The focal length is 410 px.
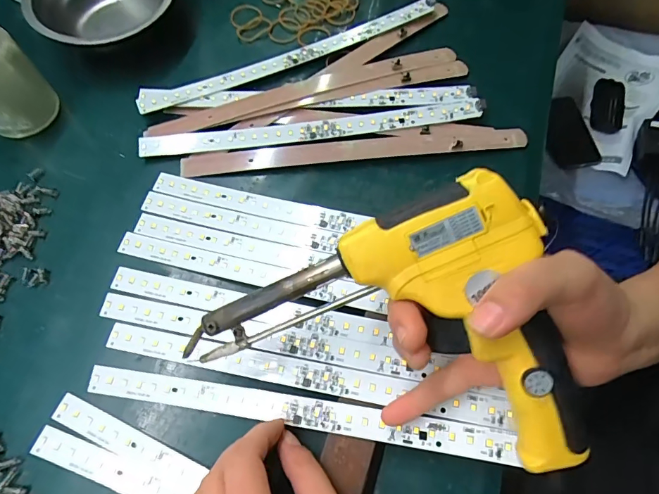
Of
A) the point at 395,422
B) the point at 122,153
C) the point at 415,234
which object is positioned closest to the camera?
the point at 415,234

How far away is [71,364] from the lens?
0.926 ft

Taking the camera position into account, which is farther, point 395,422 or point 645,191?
point 645,191

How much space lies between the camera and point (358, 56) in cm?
37.7

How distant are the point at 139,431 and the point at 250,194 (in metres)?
0.181

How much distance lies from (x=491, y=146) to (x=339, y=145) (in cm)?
12.5

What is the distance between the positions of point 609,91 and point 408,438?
33.97 inches

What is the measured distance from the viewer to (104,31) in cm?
40.9

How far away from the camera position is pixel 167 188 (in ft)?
1.098

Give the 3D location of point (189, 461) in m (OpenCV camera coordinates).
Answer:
(-0.087, 0.133, 0.257)

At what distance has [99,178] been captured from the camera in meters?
0.342

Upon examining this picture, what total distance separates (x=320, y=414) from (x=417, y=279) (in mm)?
114

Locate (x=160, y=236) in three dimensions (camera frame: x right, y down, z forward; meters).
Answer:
(-0.130, -0.008, 0.318)

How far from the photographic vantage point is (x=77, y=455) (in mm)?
260

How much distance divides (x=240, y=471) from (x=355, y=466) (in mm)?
72

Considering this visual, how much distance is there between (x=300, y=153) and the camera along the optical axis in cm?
34.1

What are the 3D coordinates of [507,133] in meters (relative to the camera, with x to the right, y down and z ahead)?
(0.148, -0.095, 0.346)

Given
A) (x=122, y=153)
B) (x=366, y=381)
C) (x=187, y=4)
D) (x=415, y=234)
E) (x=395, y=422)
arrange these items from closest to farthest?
(x=415, y=234) → (x=395, y=422) → (x=366, y=381) → (x=122, y=153) → (x=187, y=4)

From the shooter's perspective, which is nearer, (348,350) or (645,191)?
(348,350)

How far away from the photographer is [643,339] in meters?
0.209

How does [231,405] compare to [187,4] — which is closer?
[231,405]

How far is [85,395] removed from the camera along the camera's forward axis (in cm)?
27.5

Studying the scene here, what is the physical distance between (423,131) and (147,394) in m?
0.287
